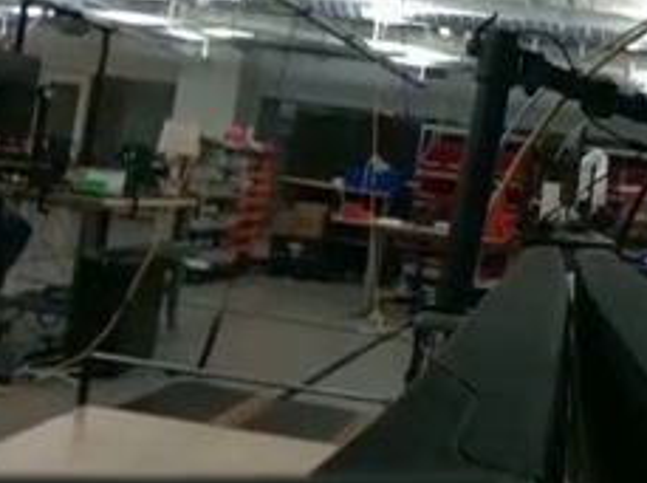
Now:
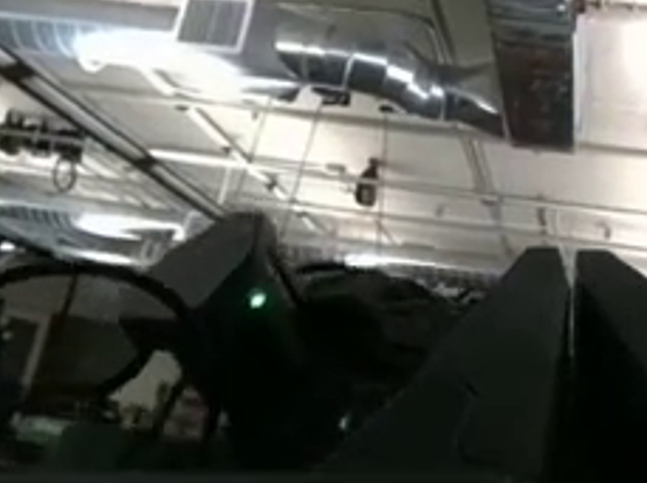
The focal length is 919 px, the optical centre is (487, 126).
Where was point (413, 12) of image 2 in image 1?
out of view
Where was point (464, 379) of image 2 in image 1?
on the gripper
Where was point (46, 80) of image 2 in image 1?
out of view
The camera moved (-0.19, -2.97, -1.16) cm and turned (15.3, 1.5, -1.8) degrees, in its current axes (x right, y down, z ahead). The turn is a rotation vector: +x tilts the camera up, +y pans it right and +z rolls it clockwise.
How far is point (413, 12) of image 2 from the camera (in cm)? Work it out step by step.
Same point in image 1: out of view, so can't triangulate
Depth by eye ≈ 285.0 cm
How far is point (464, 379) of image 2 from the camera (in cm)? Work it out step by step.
Same point in image 1: it moves with the camera, so can't triangulate
Depth by eye ≈ 7.0 cm
